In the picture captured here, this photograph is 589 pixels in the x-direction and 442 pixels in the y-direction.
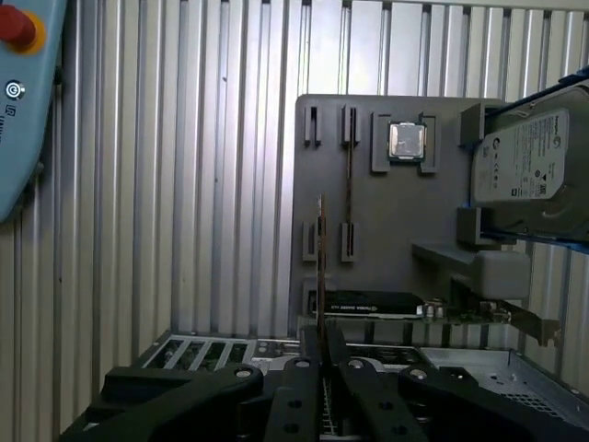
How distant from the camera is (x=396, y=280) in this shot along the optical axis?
1.172 feet

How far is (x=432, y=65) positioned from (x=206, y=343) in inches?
13.50

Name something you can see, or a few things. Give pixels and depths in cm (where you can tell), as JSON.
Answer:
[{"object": "ram", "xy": [321, 267]}, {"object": "fixture plate", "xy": [386, 231], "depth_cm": 35.4}, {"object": "silver hard drive", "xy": [534, 169], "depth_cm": 26.2}, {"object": "pendant", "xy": [23, 110], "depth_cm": 31.1}, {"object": "processor chip", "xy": [405, 140], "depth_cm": 33.8}, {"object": "expansion card", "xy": [405, 305], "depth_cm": 28.9}]

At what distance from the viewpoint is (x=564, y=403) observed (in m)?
0.282

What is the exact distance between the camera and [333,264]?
0.355 meters

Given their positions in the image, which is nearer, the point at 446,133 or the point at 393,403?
the point at 393,403

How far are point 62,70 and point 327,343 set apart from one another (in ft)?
1.195

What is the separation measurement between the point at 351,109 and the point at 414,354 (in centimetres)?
23.6

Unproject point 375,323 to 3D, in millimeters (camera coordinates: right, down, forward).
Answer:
(81, 100, 367)

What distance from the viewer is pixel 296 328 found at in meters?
0.362

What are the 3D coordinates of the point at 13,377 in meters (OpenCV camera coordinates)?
(-0.283, 0.153, 0.361)

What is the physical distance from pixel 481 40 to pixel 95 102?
38.1 centimetres

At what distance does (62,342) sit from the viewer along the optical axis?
0.360 metres

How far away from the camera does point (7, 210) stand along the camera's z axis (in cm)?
32.4

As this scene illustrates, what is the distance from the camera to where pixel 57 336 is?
0.361m

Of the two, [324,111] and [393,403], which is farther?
[324,111]

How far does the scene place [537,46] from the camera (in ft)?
1.156

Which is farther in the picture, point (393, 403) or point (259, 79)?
point (259, 79)
